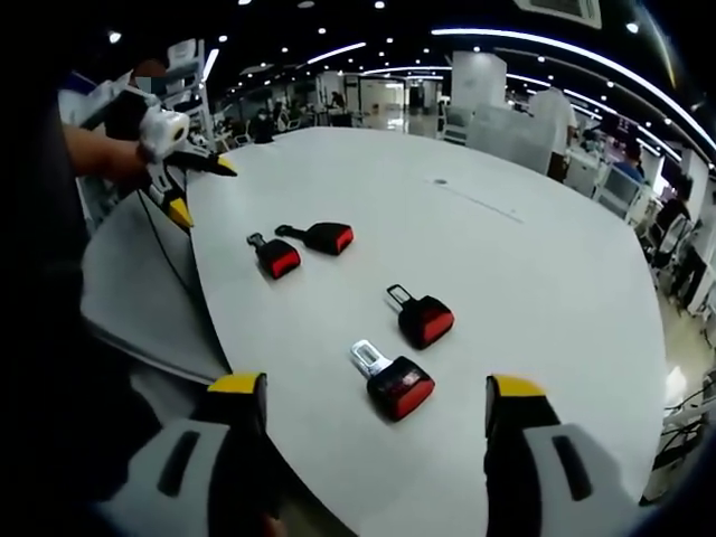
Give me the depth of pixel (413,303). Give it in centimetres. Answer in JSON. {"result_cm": 26.1}
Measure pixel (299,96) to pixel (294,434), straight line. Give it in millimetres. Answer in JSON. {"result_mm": 6291}
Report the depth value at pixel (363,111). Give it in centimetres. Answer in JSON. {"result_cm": 485.2}
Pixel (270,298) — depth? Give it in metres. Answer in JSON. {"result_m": 0.305}
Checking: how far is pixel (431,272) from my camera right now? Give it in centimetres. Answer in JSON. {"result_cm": 33.0}
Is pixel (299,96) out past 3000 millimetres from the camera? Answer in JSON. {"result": true}
